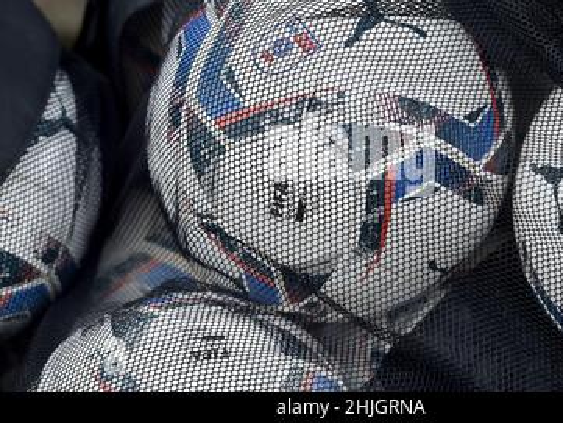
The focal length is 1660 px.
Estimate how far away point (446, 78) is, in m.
0.992
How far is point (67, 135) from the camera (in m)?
1.109
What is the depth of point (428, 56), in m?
0.994
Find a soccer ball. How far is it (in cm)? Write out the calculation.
Position in the image: (331, 138)
Opposite edges: (200, 10), (456, 263)
Span in the image = √((456 − 200)² + (263 − 10)²) = 360 px
Real span ≈ 21.5 cm
Distance = focal length × real span ÷ span in the image = 1660 × 21.5 ÷ 360 = 99.1 cm
